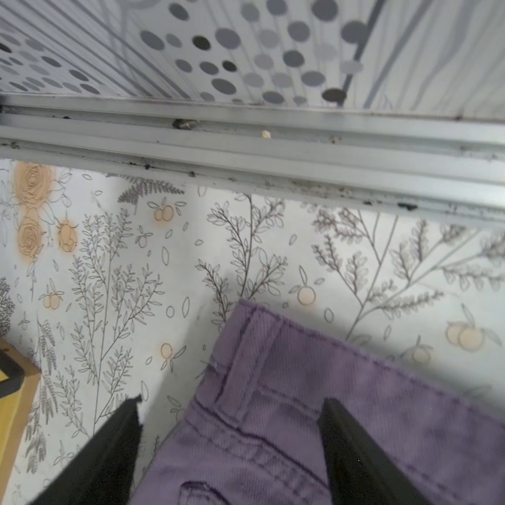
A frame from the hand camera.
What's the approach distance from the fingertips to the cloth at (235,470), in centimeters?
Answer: 1.5 cm.
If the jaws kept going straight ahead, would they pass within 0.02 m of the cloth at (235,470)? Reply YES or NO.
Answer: NO.
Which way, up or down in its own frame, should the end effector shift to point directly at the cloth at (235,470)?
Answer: Down.
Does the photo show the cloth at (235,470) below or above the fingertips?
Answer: Below.
